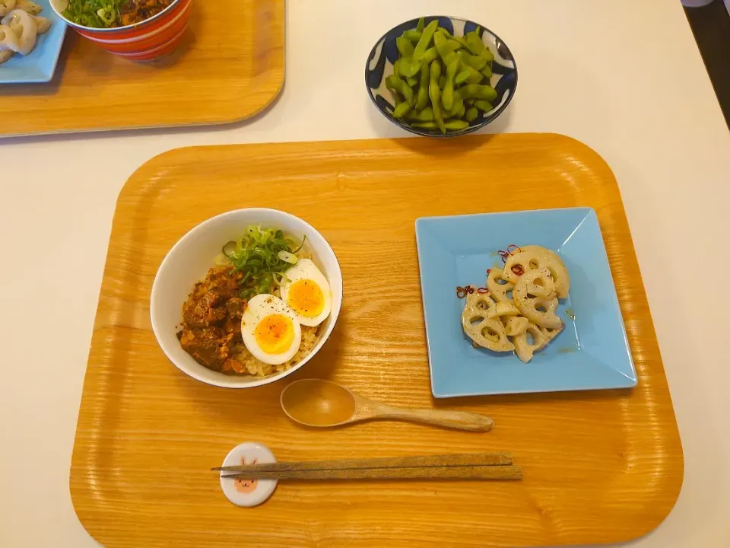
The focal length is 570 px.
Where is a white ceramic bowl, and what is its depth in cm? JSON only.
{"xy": [197, 267], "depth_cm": 43.8}
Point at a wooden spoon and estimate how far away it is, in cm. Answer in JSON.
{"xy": [360, 408], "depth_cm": 41.9}
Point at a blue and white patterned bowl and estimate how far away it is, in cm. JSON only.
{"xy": [455, 27], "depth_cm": 52.6}
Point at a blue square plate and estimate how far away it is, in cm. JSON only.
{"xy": [586, 301], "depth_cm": 44.8}
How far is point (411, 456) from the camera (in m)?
0.410
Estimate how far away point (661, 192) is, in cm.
51.1
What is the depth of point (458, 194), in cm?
49.8
